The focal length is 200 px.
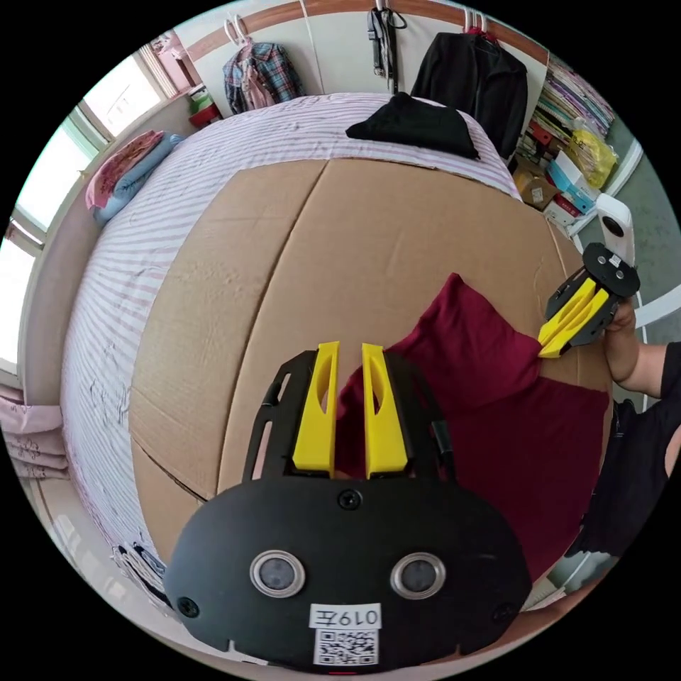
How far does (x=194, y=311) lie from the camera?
0.332 m

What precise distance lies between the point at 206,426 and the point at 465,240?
56.5cm

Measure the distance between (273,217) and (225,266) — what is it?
0.462ft

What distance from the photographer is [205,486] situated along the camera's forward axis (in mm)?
270

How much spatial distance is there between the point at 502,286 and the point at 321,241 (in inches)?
12.60

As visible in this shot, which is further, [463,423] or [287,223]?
[287,223]

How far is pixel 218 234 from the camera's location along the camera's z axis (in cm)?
36.3

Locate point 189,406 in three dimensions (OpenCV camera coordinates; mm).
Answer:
(-290, 115, 299)

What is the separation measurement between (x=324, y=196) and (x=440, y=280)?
291 millimetres

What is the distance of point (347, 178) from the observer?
34.9 centimetres

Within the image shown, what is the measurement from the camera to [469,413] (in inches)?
9.14

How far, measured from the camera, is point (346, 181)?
34.7cm

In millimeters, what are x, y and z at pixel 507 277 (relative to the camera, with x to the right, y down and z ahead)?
(281, -117, 260)

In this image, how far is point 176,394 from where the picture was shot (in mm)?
306

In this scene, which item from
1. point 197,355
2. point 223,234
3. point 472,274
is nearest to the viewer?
point 472,274

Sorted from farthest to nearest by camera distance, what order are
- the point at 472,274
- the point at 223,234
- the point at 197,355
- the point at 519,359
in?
the point at 223,234, the point at 197,355, the point at 472,274, the point at 519,359

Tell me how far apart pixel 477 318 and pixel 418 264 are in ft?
0.407

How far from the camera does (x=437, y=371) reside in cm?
24.9

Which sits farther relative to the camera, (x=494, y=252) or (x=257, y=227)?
(x=257, y=227)

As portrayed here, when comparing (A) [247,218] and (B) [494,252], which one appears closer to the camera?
(B) [494,252]

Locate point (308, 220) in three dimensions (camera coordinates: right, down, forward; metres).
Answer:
(-0.067, -0.242, 0.338)

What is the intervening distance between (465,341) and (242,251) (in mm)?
425

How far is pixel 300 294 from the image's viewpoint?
31.1 cm
